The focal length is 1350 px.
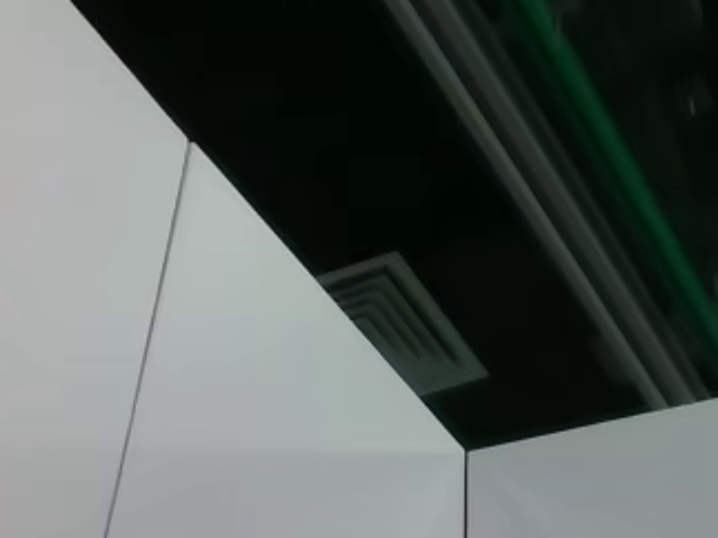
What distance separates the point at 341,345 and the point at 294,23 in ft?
5.52

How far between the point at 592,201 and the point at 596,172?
0.08 m

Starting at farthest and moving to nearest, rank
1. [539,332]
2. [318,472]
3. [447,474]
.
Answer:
[539,332] → [447,474] → [318,472]

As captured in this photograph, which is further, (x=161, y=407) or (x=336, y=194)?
(x=336, y=194)

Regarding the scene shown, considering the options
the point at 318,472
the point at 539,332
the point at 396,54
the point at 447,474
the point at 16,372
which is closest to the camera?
the point at 16,372

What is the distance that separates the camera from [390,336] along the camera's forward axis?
10.503 feet

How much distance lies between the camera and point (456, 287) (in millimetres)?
3092

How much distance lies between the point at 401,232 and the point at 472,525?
1.89m

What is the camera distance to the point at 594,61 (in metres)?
2.80

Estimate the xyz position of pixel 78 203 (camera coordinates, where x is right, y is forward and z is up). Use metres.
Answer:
(-0.150, 0.750, 0.035)

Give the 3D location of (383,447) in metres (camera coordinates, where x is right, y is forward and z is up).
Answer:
(0.018, 1.006, -0.133)

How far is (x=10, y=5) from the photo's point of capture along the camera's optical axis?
751mm

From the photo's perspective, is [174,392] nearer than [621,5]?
Yes

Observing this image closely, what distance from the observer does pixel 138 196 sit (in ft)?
2.65

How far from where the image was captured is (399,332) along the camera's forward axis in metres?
3.19

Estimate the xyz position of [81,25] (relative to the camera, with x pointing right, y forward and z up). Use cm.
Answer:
(-16.0, 80.9, 14.1)

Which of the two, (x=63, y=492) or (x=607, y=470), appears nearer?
(x=63, y=492)

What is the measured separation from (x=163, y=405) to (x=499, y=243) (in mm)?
2275

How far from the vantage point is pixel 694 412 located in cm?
108.2

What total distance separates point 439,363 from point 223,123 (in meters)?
0.87

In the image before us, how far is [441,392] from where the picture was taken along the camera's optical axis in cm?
334.5

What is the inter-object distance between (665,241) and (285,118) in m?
0.97

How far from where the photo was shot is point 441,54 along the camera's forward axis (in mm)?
2644
